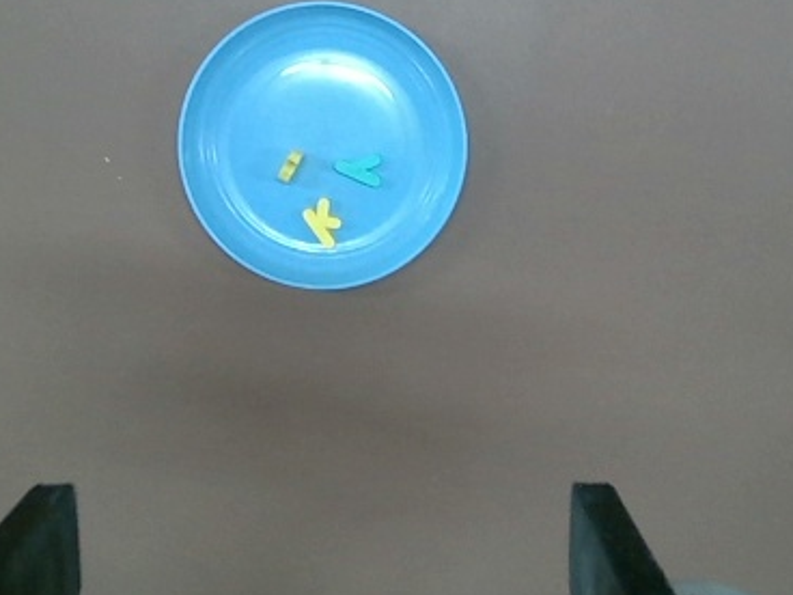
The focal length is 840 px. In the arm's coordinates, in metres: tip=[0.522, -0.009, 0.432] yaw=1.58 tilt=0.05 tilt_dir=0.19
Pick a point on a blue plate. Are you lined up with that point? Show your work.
Blue plate: pixel (326, 80)
Spot straight below the gripper: (359, 188)
Gap right in the image ≈ -0.022 m
Gap up in the image ≈ 0.076 m
Image right, in the arm's axes = (cos(yaw), sin(yaw)) = (cos(1.58), sin(1.58)) = (-0.009, 1.000)
Image up, in the arm's axes = (-sin(yaw), cos(yaw)) = (-1.000, -0.009)
Move = gap right · image right + gap up · image up = -0.022 · (-0.009, 1.000) + 0.076 · (-1.000, -0.009) = (-0.076, -0.023) m
Goal = tip + move = (0.522, -0.009) + (-0.076, -0.023) = (0.446, -0.032) m
Length of the move = √((-0.076)² + (-0.023)²) = 0.079 m
Lined up (within 0.02 m)? 0.079 ≥ 0.02, so no
